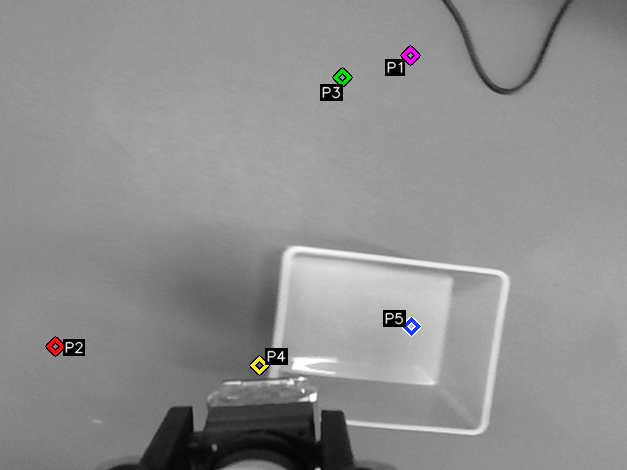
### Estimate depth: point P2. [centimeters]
35.7 centimetres

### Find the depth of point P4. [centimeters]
37.5 centimetres

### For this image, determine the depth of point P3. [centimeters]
37.4 centimetres

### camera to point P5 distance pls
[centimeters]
38.7 centimetres

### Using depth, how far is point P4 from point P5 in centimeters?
12.0 centimetres

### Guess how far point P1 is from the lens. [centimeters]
37.9 centimetres

